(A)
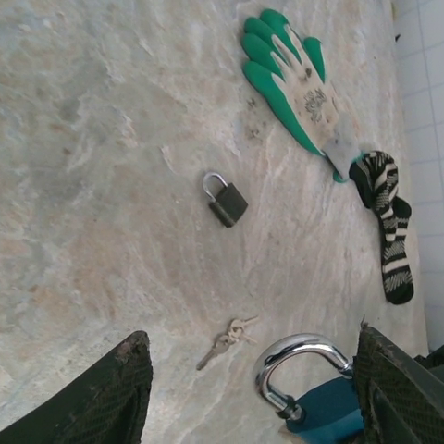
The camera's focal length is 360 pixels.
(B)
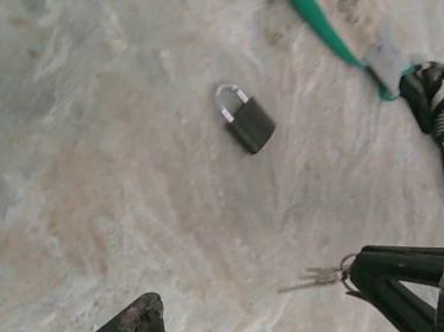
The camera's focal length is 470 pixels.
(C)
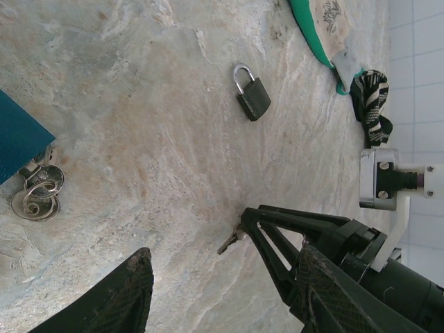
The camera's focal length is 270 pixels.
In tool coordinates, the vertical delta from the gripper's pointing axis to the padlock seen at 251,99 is 1.4cm up.
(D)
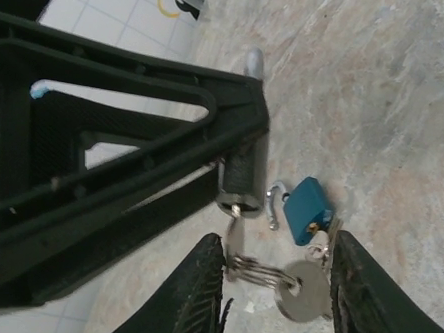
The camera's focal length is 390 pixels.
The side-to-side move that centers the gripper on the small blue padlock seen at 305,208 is 2.2cm right.
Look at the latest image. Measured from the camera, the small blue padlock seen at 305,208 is 27.8cm away.
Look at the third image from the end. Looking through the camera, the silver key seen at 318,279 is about 35.2cm away.
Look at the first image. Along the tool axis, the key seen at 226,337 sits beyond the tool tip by 17.2cm.
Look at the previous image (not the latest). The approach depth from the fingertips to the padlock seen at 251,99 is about 18.0cm.
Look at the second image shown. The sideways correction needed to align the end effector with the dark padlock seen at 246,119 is 3.4cm left.
